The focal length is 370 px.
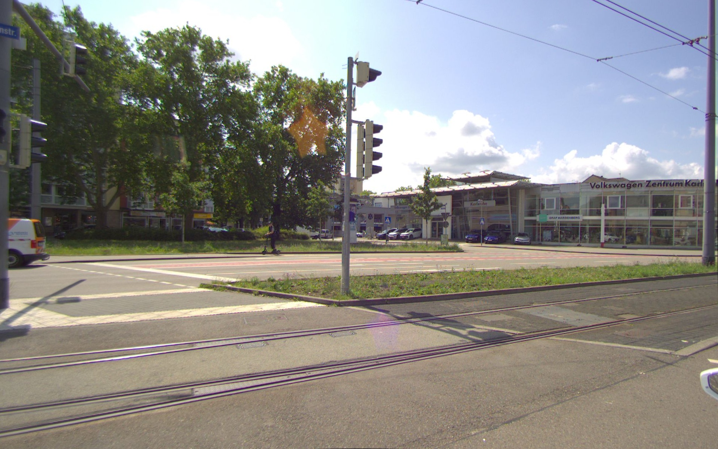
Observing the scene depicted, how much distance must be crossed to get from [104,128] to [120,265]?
21.2m

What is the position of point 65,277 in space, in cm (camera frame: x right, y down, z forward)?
(-899, 145, 1117)

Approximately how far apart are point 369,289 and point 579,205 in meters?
44.7

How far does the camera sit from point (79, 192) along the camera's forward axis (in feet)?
129

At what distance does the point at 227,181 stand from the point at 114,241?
45.8ft

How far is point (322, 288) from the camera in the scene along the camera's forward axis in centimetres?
837

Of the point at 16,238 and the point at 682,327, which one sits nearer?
the point at 682,327

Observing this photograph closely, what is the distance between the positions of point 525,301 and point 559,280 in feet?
9.31

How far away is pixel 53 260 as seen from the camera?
48.3 feet

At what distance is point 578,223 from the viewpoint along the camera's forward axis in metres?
48.7

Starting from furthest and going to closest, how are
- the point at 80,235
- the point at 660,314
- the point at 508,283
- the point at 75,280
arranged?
the point at 80,235
the point at 75,280
the point at 508,283
the point at 660,314

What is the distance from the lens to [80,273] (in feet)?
39.8

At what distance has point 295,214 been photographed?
40740mm

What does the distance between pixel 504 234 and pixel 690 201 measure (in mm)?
20397

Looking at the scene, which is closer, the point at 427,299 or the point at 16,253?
the point at 427,299

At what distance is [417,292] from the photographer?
7.80m

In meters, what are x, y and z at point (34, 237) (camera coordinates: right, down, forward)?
(-12.37, 0.37, 13.90)

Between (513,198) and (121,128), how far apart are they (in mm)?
44499

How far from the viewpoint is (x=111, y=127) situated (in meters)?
30.5

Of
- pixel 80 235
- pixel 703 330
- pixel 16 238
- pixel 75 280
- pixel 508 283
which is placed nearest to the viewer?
pixel 703 330

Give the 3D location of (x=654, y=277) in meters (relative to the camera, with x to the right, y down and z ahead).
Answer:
(9.32, 1.53, 11.74)

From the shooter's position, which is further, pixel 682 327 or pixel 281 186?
pixel 281 186

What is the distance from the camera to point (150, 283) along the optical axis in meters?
9.69
